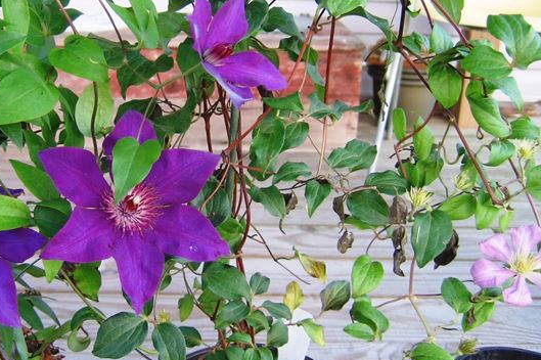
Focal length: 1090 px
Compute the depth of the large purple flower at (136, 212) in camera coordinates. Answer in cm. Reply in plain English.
78.5 cm, roughly.

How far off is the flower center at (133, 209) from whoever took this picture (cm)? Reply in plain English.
About 78.3 cm from the camera.

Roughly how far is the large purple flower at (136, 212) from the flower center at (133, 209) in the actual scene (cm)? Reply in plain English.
Straight line: 0.4 cm.

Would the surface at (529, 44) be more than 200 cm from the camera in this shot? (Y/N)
N

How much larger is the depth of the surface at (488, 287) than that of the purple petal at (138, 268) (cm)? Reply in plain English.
About 14.4 cm further away.

